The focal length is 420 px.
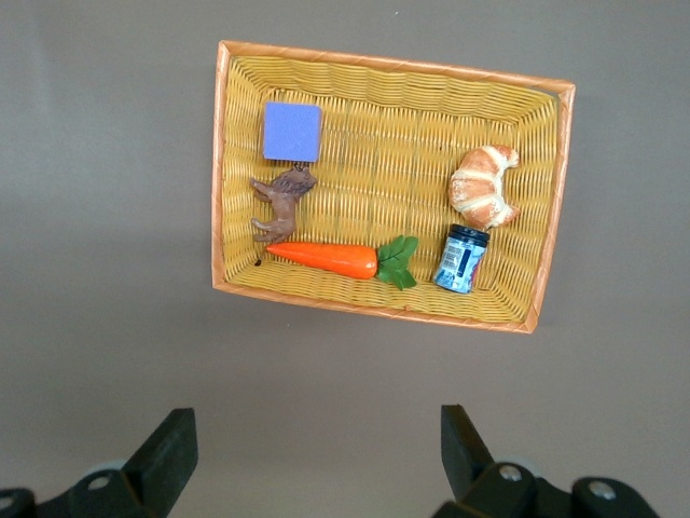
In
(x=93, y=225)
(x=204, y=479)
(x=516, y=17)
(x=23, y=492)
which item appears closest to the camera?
(x=23, y=492)

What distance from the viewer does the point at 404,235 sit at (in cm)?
54.1

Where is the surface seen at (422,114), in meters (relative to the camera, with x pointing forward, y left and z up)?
(0.515, -0.092, 0.180)

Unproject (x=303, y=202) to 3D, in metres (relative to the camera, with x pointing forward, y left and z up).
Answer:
(0.540, 0.057, 0.075)

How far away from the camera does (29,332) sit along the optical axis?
0.591 metres

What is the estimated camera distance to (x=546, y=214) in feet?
1.570

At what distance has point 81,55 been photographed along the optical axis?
0.526 m

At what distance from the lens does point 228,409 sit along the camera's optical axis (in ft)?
1.955

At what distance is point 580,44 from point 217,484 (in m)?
0.769

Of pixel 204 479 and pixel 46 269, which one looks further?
pixel 204 479

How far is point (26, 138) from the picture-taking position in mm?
547

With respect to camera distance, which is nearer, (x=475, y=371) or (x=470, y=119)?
(x=470, y=119)

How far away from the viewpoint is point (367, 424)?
590mm

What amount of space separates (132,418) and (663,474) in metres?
0.763

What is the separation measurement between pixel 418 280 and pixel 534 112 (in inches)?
9.53

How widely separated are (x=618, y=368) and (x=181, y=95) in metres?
0.681

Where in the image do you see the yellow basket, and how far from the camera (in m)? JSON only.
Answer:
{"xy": [392, 64], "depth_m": 0.445}

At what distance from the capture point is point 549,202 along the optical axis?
47.4 centimetres
